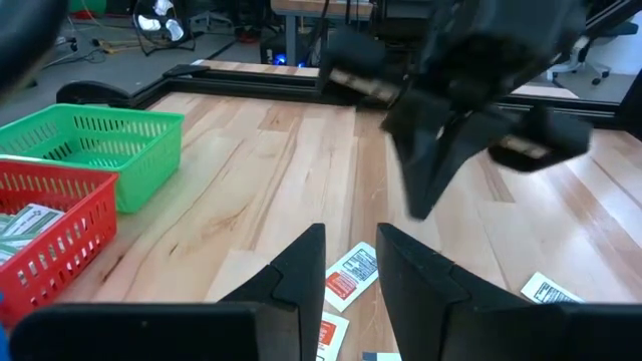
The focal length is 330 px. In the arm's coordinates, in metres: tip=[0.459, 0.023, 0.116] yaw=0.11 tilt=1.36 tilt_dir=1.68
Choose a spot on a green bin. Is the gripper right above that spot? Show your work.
Green bin: at (123, 140)
Where the gripper would land: below the picture
Offset right in the picture ≈ -0.234 m
Offset up in the picture ≈ 0.249 m
Picture right, in the arm's axes = (cos(yaw), sin(yaw)) = (cos(0.11), sin(0.11)) = (0.994, 0.110)
Picture up, in the arm's axes = (-sin(yaw), cos(yaw)) = (-0.110, 0.994)
Move = offset right * picture right + offset up * picture up = -0.234 * (0.994, 0.110) + 0.249 * (-0.110, 0.994) = (-0.260, 0.222) m
Goal = tip + move = (0.459, 0.023) + (-0.260, 0.222) = (0.199, 0.245) m
Distance to move = sqrt((-0.260)^2 + 0.222^2) = 0.342 m
Lined up (within 0.02 m)? 0.342 >= 0.02, so no
